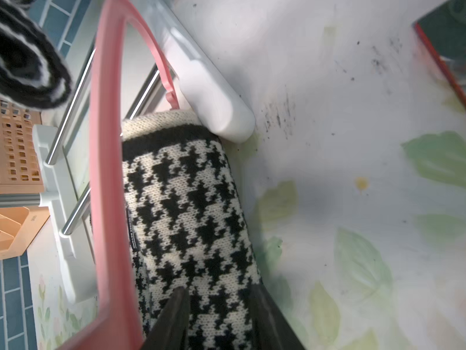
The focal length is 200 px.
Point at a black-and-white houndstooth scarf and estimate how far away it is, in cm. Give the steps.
Pixel: (189, 227)
Opposite edges: (137, 241), (245, 224)
Apparent size = √((245 − 137)² + (241 − 224)²) = 109 px
True size ≈ 8.4 cm
Depth = focal length × true size ÷ apparent size = 200 × 8.4 ÷ 109 = 15.4 cm
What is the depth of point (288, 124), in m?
0.173
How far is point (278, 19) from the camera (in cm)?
18.0
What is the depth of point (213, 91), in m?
0.164
